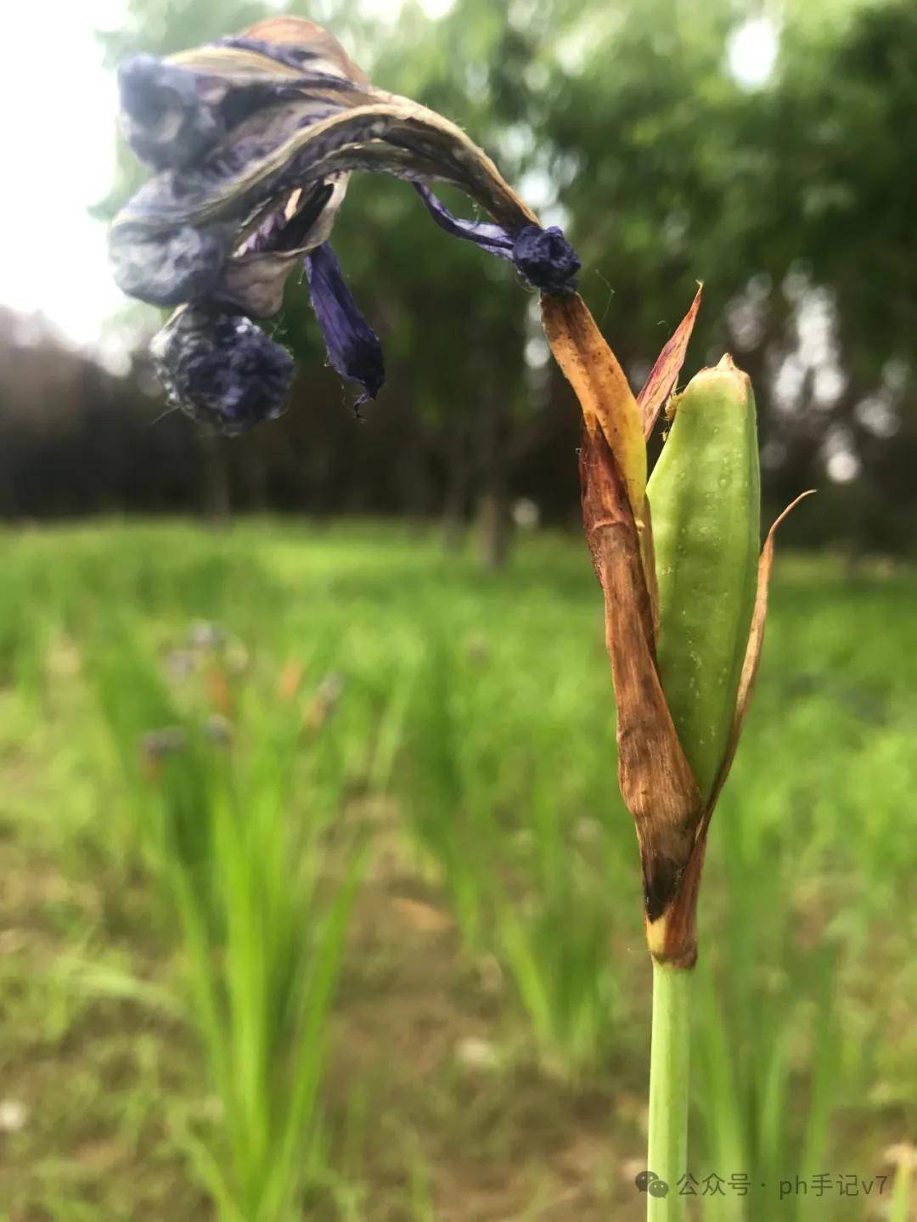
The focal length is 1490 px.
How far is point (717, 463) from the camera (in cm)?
13.3
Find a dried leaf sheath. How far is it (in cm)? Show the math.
Location: (638, 685)
Edges: (595, 433), (668, 906)
Size in the image = √((668 − 595)² + (906 − 433)²) = 479 px
Physical size ≈ 4.2 cm
Depth = focal length × physical size ÷ size in the image = 1490 × 4.2 ÷ 479 = 13.1 cm
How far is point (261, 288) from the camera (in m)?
0.14
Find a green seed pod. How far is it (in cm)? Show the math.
Location: (706, 557)
Edges: (702, 796), (728, 356)
Size in the image = √((728 − 702)² + (796 − 356)²) = 441 px
Physical size ≈ 3.9 cm
Depth = focal length × physical size ÷ size in the image = 1490 × 3.9 ÷ 441 = 13.2 cm
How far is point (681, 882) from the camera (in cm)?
13.6
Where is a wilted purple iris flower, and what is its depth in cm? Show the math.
Location: (281, 208)
Edges: (116, 270), (468, 138)
Size in the image = √((468 − 116)² + (270 − 138)²) = 376 px
Physical size ≈ 3.4 cm
Depth = focal length × physical size ÷ size in the image = 1490 × 3.4 ÷ 376 = 13.5 cm
